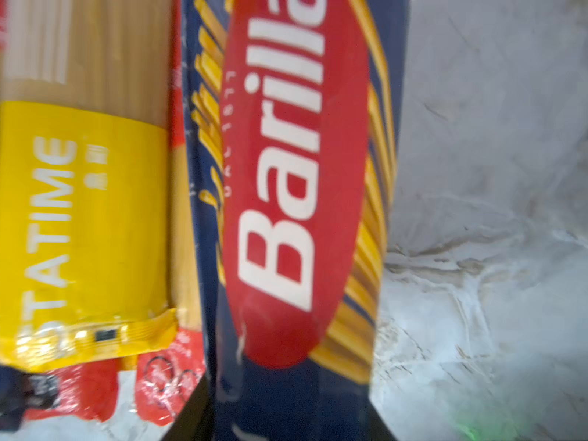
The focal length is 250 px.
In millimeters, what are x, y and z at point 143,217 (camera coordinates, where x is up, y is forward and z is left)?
(1, 139, 88)

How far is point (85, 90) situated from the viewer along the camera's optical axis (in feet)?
0.40

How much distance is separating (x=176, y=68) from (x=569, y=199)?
0.25 m

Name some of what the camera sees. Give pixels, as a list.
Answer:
- dark blue Barilla pack (297, 183)

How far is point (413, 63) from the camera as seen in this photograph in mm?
162

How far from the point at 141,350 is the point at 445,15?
26.1 centimetres

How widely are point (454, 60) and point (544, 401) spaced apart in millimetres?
211

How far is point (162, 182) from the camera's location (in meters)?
0.15

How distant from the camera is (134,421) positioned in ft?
0.66

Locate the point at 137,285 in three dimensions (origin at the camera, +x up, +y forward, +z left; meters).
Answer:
(-0.035, 0.136, 0.090)

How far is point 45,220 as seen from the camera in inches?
4.53

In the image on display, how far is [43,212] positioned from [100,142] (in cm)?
4.3

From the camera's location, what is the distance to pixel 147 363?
0.509 ft

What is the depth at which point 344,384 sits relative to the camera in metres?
0.05

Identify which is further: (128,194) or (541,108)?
(541,108)

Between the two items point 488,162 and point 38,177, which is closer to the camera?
point 38,177

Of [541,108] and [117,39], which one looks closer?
[117,39]

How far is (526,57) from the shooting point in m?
0.16
